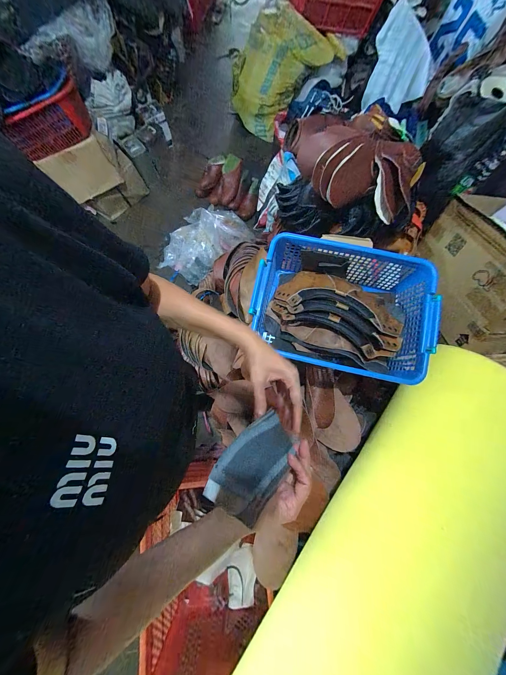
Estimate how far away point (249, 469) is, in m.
0.320
